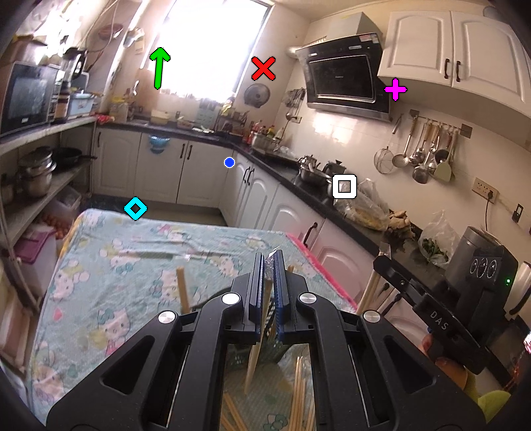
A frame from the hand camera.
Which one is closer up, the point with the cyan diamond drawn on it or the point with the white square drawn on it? point with the white square drawn on it
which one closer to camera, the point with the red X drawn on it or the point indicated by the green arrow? point indicated by the green arrow
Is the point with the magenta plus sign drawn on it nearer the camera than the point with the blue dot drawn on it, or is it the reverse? point with the magenta plus sign drawn on it
